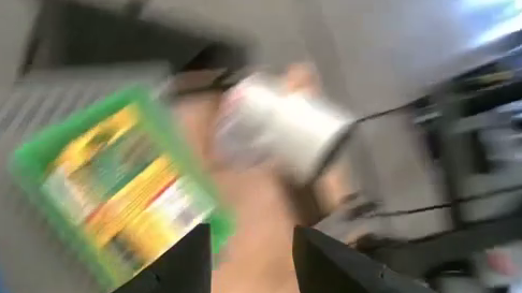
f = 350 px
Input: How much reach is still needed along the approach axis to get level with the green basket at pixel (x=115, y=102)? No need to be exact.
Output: 17 cm
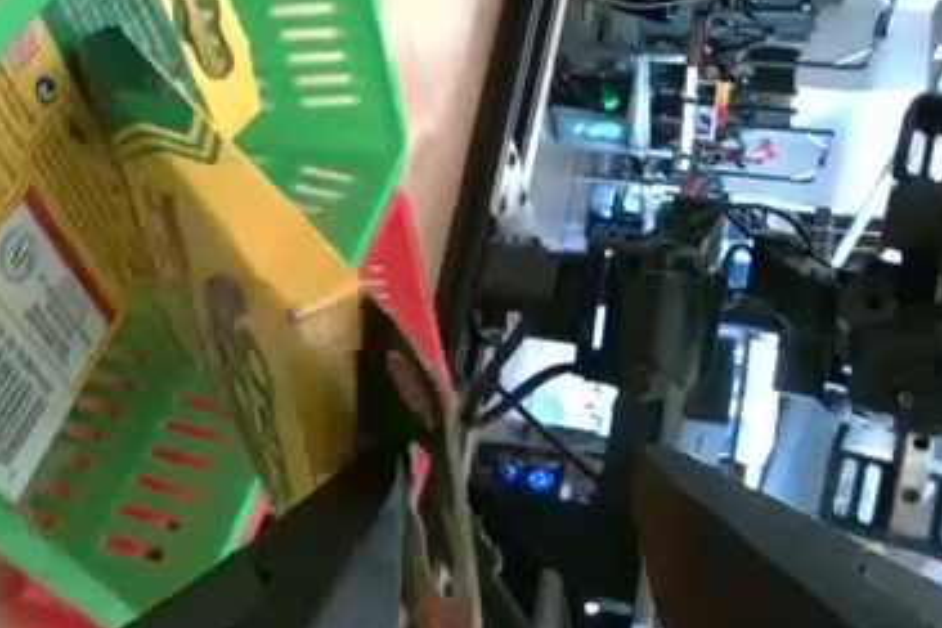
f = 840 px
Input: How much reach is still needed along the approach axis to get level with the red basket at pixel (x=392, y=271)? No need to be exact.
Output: 16 cm
